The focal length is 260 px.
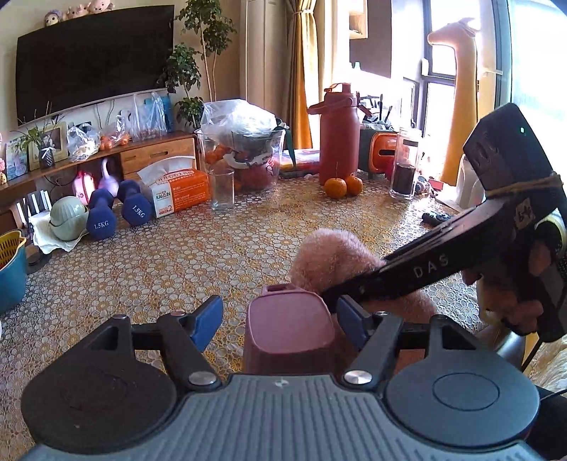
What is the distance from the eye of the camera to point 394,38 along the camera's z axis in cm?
186.0

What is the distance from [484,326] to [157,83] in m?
2.022

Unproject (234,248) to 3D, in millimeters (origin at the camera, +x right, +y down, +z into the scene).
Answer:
(-74, 19, 418)

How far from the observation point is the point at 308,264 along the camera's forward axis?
198 mm

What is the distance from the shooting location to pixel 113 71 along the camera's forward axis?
1275 mm

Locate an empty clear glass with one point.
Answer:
[222,189]

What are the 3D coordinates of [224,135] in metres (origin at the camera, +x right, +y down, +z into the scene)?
(-0.121, -0.218, 0.540)

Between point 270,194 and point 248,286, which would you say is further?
point 270,194

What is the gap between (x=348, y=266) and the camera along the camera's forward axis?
0.616 ft

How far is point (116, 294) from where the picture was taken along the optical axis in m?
0.309

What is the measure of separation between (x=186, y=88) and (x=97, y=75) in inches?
26.47

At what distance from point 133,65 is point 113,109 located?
0.351 meters

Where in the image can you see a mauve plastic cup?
[289,333]

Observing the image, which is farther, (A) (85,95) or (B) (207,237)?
(A) (85,95)

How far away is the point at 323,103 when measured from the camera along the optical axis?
0.592m

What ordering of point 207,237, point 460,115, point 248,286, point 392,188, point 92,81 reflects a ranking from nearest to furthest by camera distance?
point 248,286
point 207,237
point 392,188
point 460,115
point 92,81

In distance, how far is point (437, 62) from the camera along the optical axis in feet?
7.099

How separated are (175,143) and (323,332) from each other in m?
1.688

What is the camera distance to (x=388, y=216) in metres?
0.526
